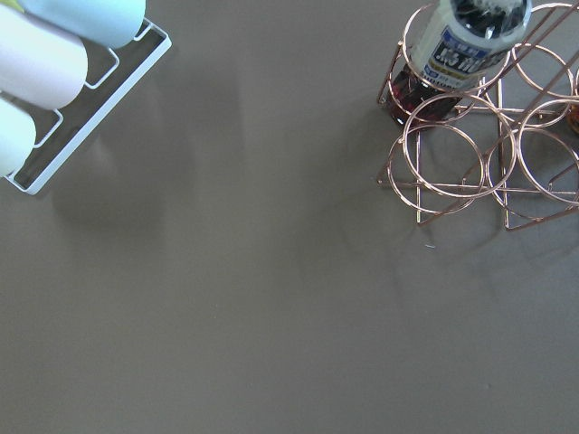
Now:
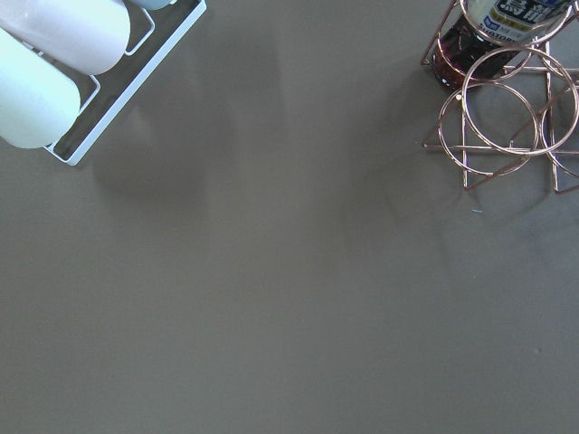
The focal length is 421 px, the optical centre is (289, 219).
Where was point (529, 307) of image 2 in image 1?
[480, 343]
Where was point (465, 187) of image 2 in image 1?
[418, 223]
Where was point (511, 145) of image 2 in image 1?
[464, 182]
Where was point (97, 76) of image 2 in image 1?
[60, 109]
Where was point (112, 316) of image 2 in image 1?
[65, 347]
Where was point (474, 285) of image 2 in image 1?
[426, 320]
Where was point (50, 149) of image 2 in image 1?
[10, 178]
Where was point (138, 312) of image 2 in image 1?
[91, 343]
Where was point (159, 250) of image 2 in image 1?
[115, 281]
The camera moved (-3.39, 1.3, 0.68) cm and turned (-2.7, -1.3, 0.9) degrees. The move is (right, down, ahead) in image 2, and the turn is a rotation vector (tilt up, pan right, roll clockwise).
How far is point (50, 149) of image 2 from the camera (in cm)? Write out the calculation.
Same point in image 1: (10, 178)
Lens distortion: small
Without the rotation = (10, 178) rotated by (2.7, 1.3, -0.9) degrees = (21, 163)
Parallax in x = 21 - 50 = -29 px
Pixels from centre = 21 - 289 = -268 px
Depth = (focal length * move right - pixels from centre * move ahead) / parallax = (421 * (-3.39) - (-268) * 0.68) / (-29) = (-1427.19 - (-182.24)) / (-29) = -1244.95 / (-29) = 42.9 cm
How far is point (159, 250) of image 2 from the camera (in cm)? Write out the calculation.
Same point in image 1: (115, 281)
Lens distortion: small
Without the rotation = (115, 281) rotated by (2.7, 1.3, -0.9) degrees = (128, 263)
Parallax in x = 128 - 159 = -31 px
Pixels from centre = 128 - 289 = -161 px
Depth = (focal length * move right - pixels from centre * move ahead) / parallax = (421 * (-3.39) - (-161) * 0.68) / (-31) = (-1427.19 - (-109.48)) / (-31) = -1317.71 / (-31) = 42.5 cm
